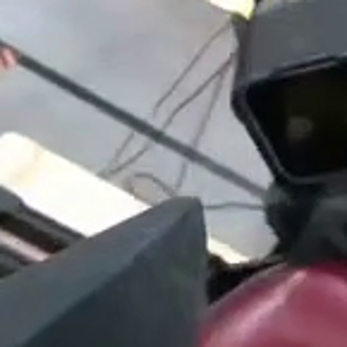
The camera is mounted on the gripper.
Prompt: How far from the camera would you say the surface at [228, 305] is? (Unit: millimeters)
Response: 145mm

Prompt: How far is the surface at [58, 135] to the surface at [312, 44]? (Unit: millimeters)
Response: 2187mm

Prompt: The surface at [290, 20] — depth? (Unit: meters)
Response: 0.219m

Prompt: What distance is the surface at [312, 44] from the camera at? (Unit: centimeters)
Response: 20.8cm

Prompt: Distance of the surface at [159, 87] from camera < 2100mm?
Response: no

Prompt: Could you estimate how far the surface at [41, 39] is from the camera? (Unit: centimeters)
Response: 274.0cm

